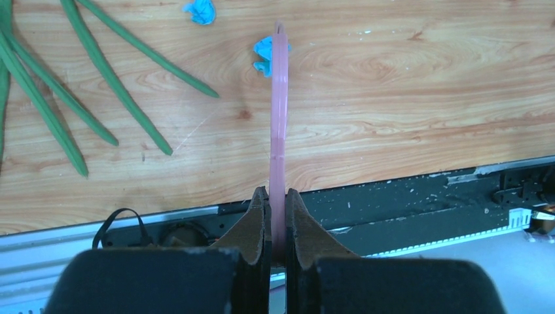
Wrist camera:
Give me the range from the camera to the worktop located at 406,98.
0.409 m

Give me the range from the camera to the spot at pixel 461,55.
0.413 m

Give me the range from the camera to the spot at pixel 118,186.
0.353 m

Give me the range from the camera to the spot at pixel 413,55.
0.398 m

